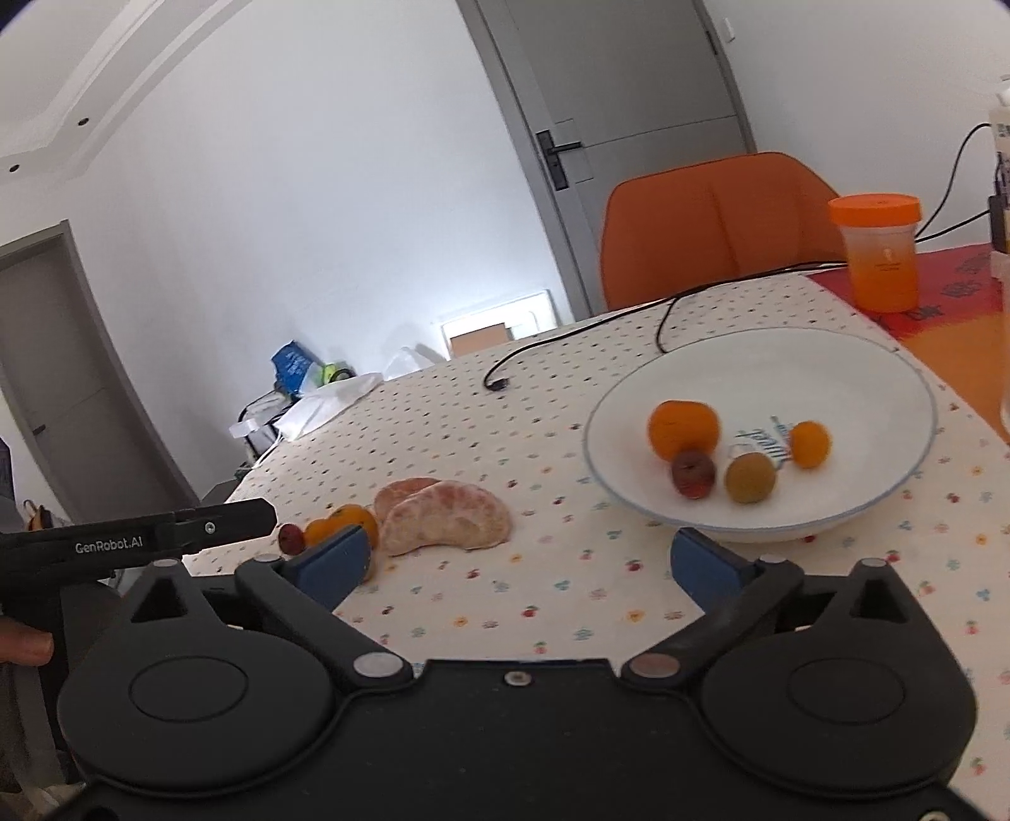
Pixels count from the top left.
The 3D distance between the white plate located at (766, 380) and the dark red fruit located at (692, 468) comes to 0.118 meters.
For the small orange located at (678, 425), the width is 0.028 meters.
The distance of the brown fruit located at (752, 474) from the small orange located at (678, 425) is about 0.053 meters.
